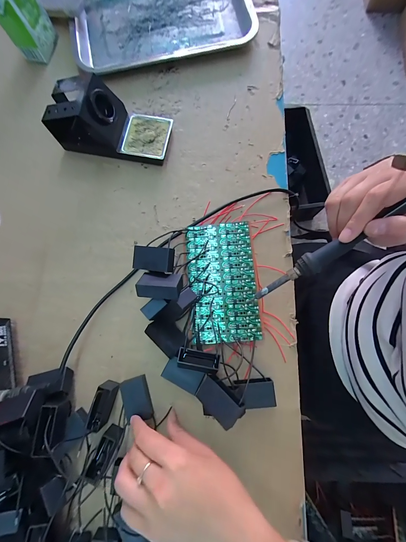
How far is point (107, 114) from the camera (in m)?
0.293
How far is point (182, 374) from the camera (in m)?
0.278
